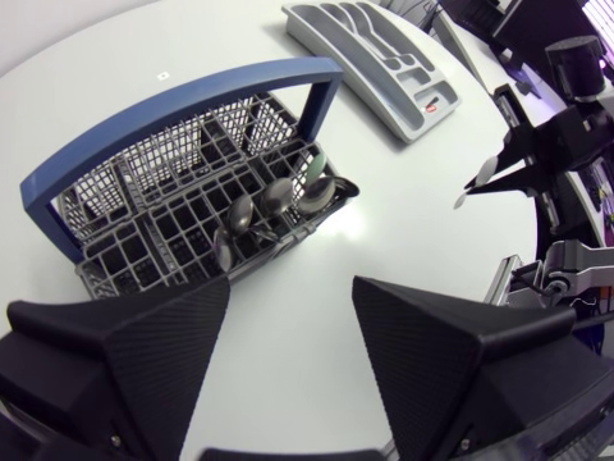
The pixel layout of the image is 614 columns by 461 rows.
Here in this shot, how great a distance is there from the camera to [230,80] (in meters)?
0.13

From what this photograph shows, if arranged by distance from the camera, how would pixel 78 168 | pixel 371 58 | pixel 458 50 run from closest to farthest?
pixel 78 168
pixel 371 58
pixel 458 50

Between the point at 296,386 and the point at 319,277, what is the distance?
0.13m

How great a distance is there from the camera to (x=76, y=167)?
0.310ft

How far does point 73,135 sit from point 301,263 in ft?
1.19

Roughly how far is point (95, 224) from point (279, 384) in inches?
9.60

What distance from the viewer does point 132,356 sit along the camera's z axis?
0.04 meters

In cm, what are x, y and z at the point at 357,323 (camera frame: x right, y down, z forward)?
(6.3, 11.4, 34.1)

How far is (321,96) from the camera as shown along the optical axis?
0.643 feet

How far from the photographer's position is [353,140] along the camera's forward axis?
43.6 centimetres

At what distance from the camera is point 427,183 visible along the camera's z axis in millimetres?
461

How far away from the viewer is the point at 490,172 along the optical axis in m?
0.24

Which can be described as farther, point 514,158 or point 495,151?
point 495,151

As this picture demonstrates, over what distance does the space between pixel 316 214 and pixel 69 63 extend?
20.09 inches

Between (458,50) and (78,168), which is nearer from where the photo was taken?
(78,168)

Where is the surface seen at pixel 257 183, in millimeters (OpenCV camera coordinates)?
(-39, -37, 227)

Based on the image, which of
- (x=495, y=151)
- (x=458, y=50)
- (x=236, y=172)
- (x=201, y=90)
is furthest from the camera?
(x=458, y=50)

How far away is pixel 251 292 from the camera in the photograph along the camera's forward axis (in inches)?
12.32

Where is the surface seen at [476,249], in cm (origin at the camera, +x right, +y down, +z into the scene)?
(30.2, 3.8, 45.4)

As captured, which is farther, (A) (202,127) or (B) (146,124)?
(A) (202,127)

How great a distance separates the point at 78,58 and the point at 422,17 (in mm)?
1536

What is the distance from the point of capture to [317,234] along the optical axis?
0.36 m

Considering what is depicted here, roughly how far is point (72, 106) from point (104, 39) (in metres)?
0.18
